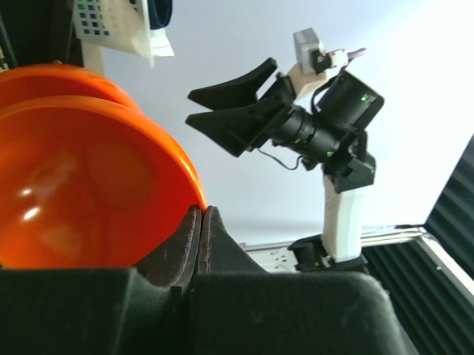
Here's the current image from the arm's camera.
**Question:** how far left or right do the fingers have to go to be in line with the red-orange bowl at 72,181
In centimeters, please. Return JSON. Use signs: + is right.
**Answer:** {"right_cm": -7.3}

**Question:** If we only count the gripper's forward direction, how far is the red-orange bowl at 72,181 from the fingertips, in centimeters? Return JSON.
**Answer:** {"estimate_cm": 2.5}

